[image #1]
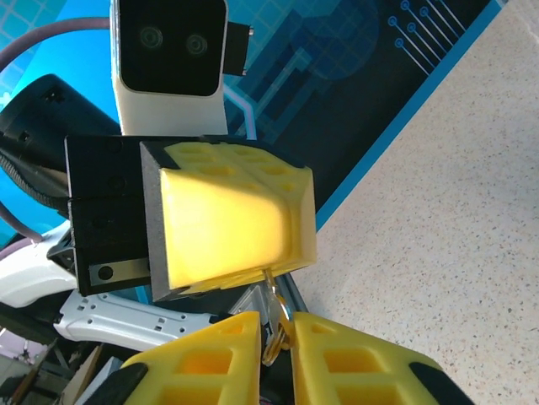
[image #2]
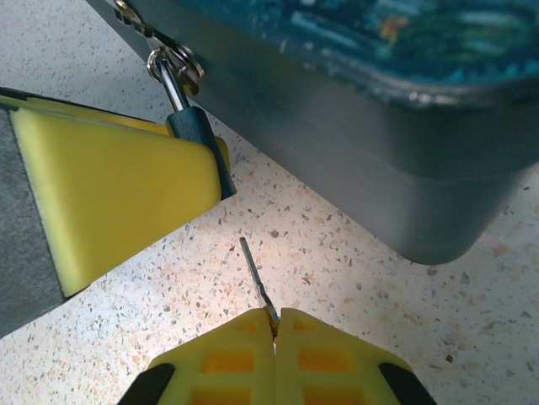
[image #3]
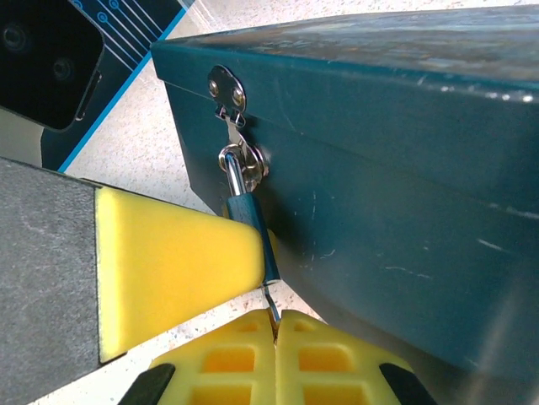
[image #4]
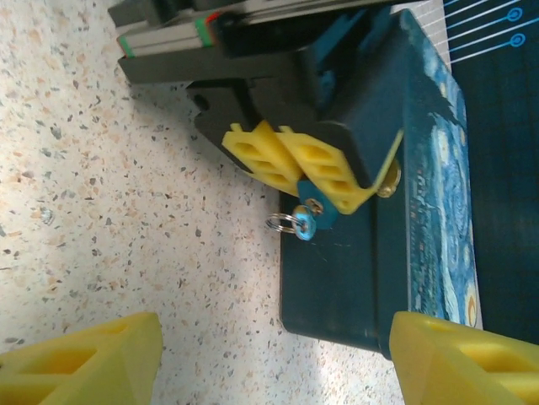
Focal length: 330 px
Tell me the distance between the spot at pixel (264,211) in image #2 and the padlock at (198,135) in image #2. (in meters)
0.070
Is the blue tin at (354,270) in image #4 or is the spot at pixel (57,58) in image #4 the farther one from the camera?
blue tin at (354,270) in image #4
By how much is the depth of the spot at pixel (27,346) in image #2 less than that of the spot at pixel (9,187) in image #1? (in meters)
0.354
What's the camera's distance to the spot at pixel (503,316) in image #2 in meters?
0.099
